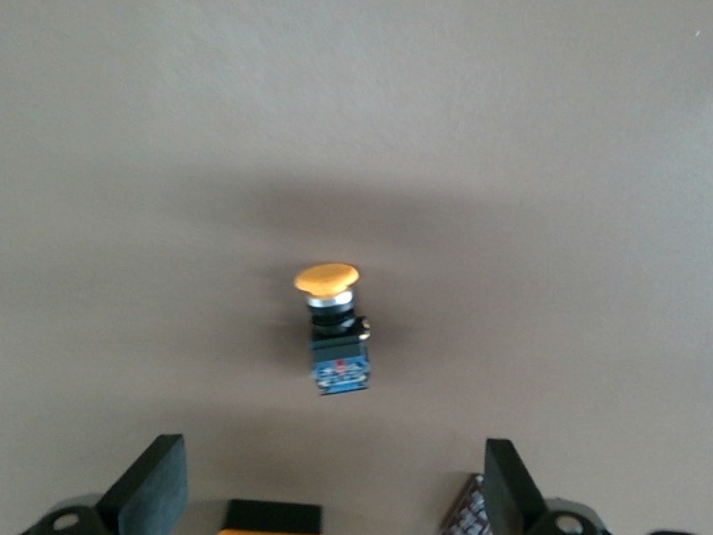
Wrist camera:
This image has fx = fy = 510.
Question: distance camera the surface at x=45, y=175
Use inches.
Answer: 12.5 inches from the camera.

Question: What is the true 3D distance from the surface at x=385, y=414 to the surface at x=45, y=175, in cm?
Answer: Around 27.3 centimetres.

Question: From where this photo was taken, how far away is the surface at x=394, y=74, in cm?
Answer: Roughly 31.1 centimetres.

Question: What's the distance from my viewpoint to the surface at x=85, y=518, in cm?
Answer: 11.1 centimetres.

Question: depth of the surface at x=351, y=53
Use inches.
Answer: I'd say 12.1 inches.

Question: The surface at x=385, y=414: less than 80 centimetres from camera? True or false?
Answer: true

